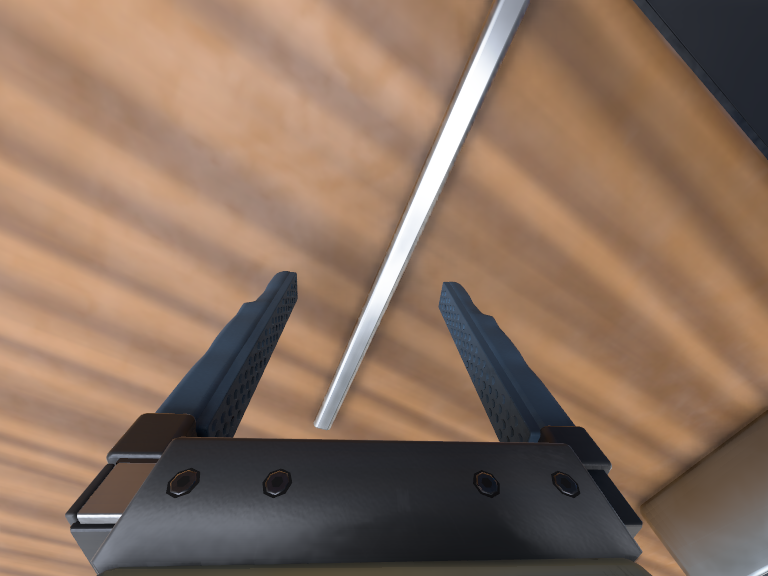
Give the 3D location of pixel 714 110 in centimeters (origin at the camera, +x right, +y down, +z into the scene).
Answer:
(18.9, -10.2, 16.9)

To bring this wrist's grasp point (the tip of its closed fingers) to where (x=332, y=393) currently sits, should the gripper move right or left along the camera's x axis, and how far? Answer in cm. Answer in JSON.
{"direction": "left", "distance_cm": 3.3}

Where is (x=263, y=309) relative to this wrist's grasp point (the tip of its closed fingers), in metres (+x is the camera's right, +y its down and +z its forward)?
(-0.041, 0.008, -0.048)

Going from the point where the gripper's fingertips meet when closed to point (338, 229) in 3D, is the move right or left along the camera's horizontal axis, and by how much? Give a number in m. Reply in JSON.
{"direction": "left", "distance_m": 0.021}

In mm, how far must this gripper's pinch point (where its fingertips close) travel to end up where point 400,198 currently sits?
59

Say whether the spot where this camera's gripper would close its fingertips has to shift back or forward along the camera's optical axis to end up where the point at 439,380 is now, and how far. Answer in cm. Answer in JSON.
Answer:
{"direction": "forward", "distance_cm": 7.6}

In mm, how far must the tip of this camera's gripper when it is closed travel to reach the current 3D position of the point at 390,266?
27

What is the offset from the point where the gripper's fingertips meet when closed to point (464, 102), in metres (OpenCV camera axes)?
(0.049, -0.096, -0.018)

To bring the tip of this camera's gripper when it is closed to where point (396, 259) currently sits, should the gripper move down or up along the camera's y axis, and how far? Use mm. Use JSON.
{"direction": "up", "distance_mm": 19}

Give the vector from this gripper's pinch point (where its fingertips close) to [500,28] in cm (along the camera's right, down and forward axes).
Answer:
(6.2, -12.2, -3.0)

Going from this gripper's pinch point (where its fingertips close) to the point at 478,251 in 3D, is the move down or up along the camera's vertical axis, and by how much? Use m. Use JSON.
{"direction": "up", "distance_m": 0.025}

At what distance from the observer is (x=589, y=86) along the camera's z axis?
159mm

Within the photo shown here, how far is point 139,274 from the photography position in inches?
7.54

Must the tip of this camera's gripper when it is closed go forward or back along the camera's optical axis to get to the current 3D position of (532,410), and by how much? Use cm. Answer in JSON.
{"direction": "back", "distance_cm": 8.4}

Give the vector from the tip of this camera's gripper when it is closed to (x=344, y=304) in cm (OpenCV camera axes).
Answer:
(-2.0, 1.0, 4.0)

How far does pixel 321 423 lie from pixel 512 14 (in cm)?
28.4

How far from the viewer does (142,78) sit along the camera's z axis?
5.81 inches

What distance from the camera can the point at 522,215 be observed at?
0.187 m
